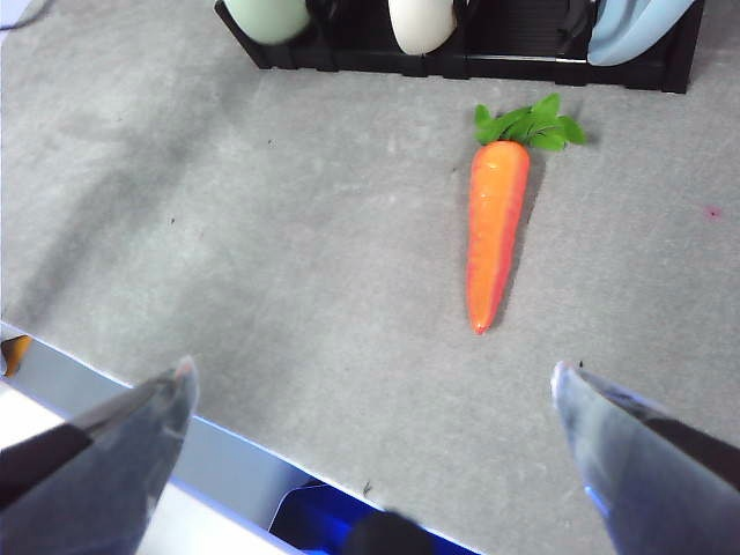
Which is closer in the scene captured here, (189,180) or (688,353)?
(688,353)

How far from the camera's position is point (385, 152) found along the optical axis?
0.454 metres

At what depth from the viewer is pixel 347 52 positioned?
485 millimetres

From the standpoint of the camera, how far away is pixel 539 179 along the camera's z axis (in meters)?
0.397

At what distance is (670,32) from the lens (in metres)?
0.361

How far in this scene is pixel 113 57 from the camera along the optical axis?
2.137 feet

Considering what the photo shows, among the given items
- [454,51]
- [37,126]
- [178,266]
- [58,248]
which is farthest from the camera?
[37,126]

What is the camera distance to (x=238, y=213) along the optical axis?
0.486 metres

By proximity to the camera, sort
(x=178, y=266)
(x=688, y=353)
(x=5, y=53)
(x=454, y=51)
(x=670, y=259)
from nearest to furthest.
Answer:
(x=688, y=353), (x=670, y=259), (x=454, y=51), (x=178, y=266), (x=5, y=53)

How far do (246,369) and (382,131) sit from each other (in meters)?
0.236

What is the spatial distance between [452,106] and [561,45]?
95 millimetres

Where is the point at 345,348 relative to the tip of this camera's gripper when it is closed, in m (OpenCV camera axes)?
(-0.026, 0.030, 0.264)

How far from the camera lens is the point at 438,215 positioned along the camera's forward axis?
41.4 centimetres

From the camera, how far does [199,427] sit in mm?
418

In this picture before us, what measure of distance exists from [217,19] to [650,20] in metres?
0.483

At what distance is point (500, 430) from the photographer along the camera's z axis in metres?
0.341

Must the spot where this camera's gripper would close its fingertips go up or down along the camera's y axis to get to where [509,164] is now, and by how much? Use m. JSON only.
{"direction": "up", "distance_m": 0.104}

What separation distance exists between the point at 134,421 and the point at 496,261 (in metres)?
0.293

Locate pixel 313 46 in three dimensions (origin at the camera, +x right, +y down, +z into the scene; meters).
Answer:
(-0.062, -0.218, 0.497)

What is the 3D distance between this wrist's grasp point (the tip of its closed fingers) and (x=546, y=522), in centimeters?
23.9

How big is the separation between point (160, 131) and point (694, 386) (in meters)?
0.545

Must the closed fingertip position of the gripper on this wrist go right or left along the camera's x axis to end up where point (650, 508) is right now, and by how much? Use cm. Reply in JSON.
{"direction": "right", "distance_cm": 5.0}

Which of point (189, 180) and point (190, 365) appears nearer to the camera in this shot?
point (190, 365)

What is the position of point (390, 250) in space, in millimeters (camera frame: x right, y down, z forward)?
(9, -20, 416)

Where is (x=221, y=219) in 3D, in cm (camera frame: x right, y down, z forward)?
(-14.8, -5.3, 49.1)

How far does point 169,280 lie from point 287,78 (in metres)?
0.234

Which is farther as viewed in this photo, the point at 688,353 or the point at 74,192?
the point at 74,192
